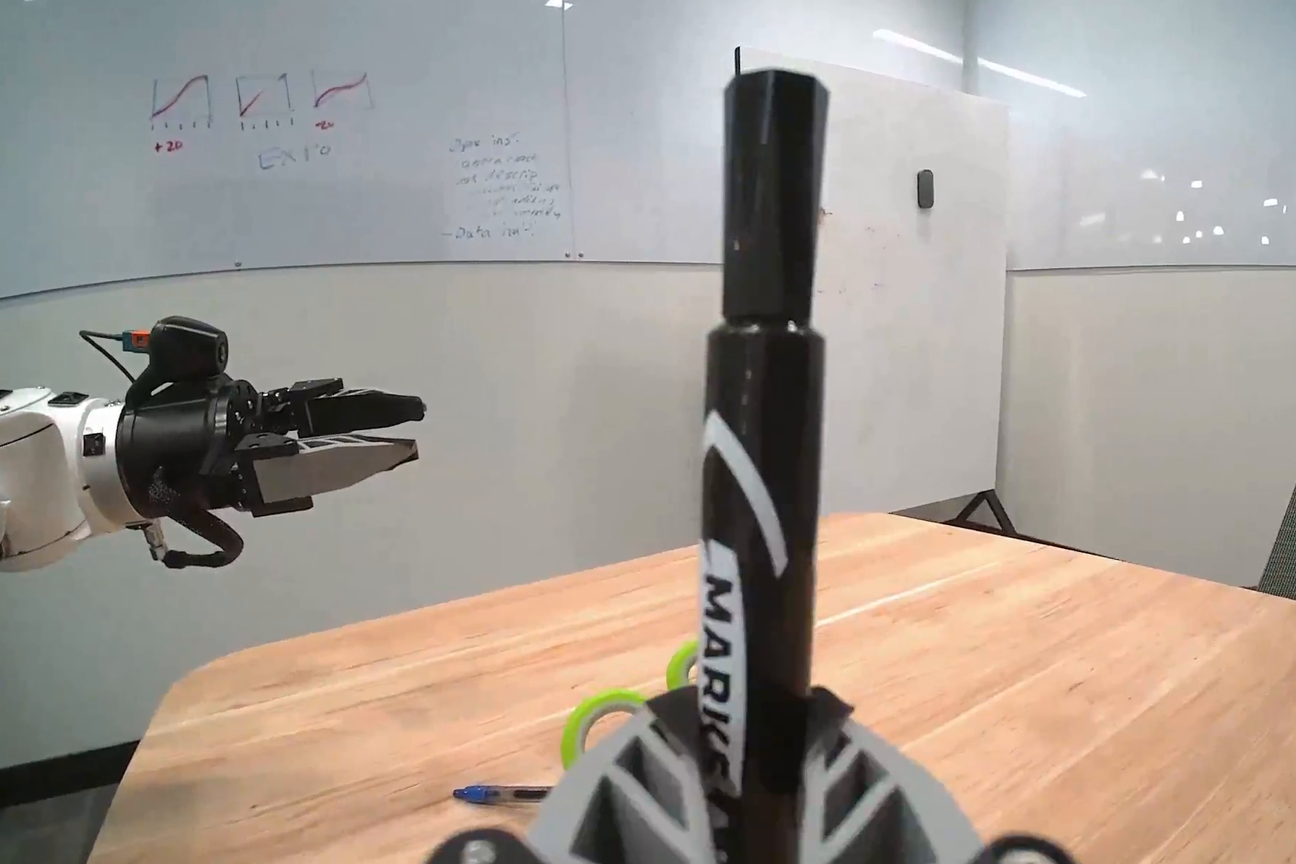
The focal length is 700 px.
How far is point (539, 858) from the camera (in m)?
0.077
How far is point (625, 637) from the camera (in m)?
0.675
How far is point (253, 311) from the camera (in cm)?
156.7
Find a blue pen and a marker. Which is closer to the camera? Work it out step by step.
Blue pen: at (479, 790), depth ≈ 43.2 cm
Marker: at (762, 431), depth ≈ 10.0 cm
Comparison: 10.0 < 43.2
Answer: marker
